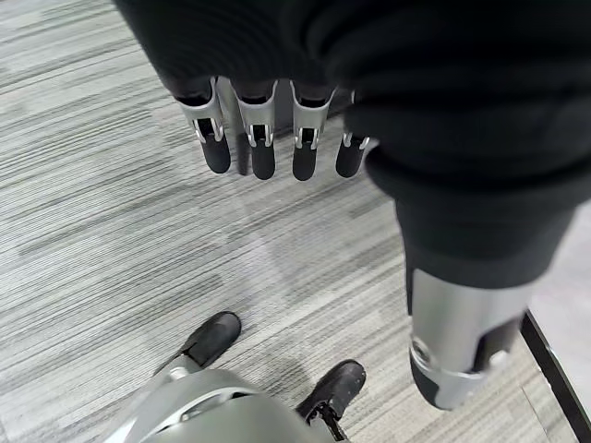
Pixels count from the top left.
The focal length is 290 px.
In this image, the depth of the spot at (96, 171) is roughly 59.9 centimetres.
The 3D distance between the spot at (225, 161) and the spot at (208, 350) comes to 47.3 centimetres.
From the lens, the spot at (456, 298) is about 6.3 centimetres away.
Seen from the camera, the spot at (66, 405) lies at a depth of 51.5 centimetres.
